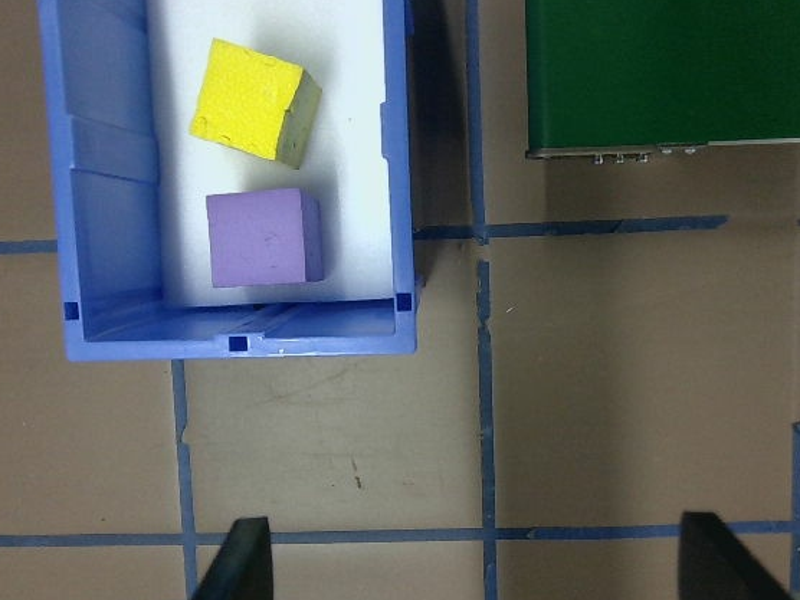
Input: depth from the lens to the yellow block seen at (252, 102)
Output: I'd estimate 408 millimeters.
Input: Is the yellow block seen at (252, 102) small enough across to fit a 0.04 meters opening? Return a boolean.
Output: False
